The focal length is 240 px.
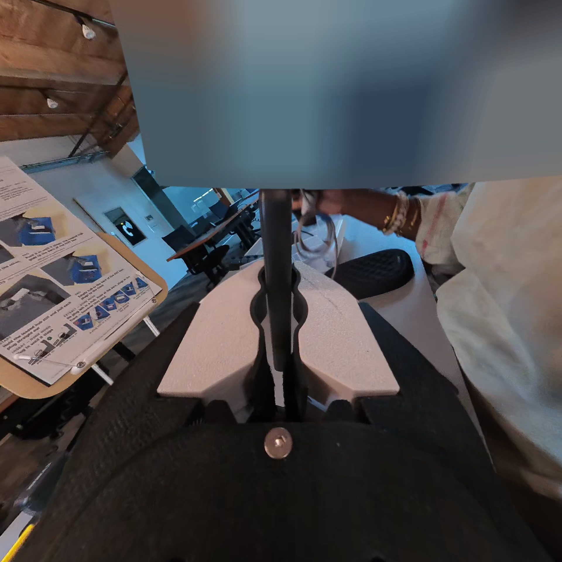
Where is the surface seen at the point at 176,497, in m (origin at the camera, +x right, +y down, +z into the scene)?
(-0.019, 0.039, 0.042)

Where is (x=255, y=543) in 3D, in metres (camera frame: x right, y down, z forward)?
(-0.004, 0.042, 0.038)

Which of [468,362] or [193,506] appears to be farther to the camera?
[468,362]

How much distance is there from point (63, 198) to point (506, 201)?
5.87 metres

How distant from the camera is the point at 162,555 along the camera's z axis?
0.04 m

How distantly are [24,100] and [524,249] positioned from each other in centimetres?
548.9

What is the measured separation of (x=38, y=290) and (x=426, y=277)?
0.72 metres

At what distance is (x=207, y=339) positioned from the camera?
0.08 meters

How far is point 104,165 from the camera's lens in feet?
16.28

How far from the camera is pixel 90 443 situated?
2.08 inches

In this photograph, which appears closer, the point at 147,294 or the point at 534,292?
the point at 534,292

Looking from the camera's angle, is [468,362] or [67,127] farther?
[67,127]

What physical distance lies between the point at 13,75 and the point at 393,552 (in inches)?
175.20

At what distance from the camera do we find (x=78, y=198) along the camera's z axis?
4391mm

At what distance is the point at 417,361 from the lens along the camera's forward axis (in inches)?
2.79

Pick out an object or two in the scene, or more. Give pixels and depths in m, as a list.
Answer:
- white table (395, 307): 0.366 m
- slim dark grey bar (276, 237): 0.090 m

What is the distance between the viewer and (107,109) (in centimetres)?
451.5

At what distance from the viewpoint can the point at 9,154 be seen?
365.3 centimetres
